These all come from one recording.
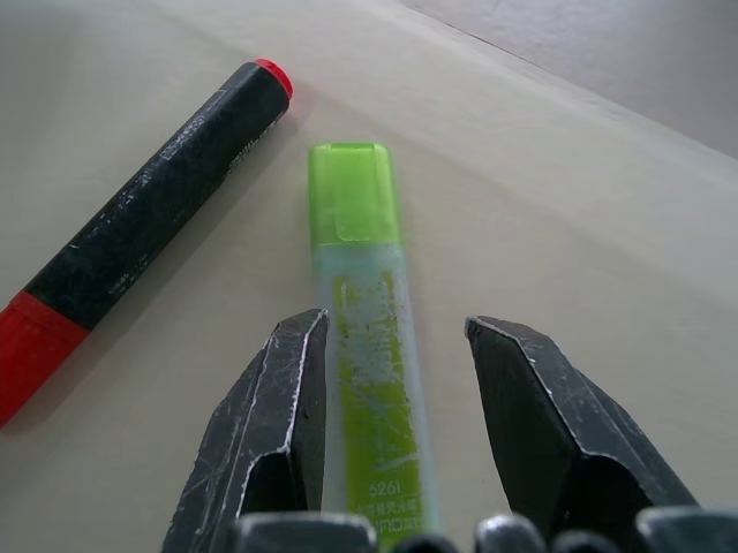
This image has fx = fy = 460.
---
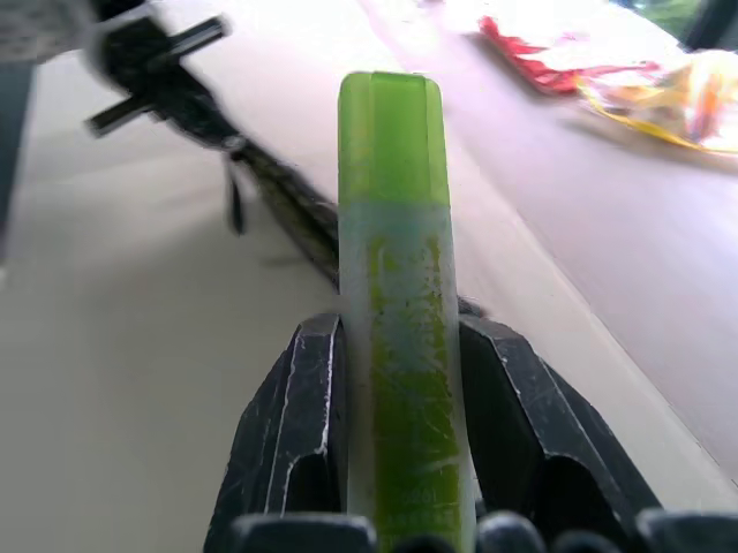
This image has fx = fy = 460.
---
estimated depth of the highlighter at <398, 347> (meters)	0.09
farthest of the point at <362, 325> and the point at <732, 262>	point at <732, 262>
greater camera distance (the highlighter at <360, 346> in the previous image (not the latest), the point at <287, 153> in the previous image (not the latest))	point at <287, 153> in the previous image (not the latest)
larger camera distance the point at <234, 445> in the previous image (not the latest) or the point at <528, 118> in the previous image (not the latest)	point at <528, 118> in the previous image (not the latest)
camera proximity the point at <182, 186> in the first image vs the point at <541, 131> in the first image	point at <182, 186> in the first image
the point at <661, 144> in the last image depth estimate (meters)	0.42
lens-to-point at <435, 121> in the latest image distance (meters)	0.11
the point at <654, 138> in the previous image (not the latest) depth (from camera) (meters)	0.15
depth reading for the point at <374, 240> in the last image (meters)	0.09
